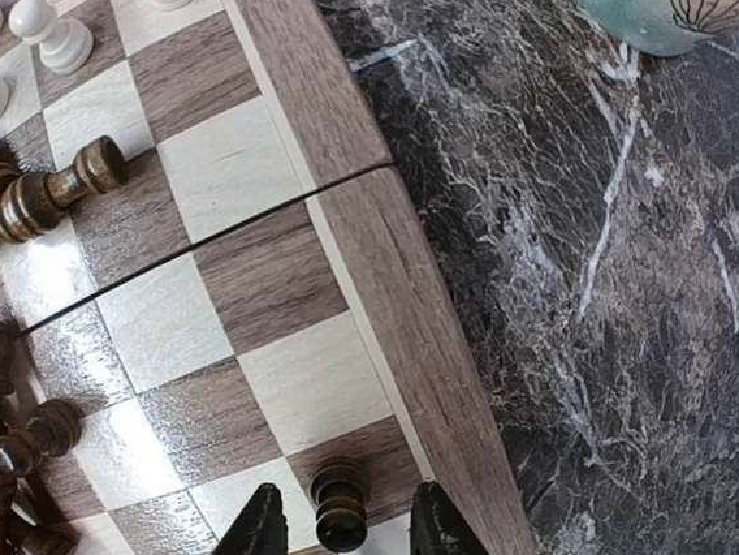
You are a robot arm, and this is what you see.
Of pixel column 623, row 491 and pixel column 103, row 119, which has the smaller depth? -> pixel column 103, row 119
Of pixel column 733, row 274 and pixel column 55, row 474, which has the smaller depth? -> pixel column 55, row 474
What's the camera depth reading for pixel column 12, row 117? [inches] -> 3.9 inches
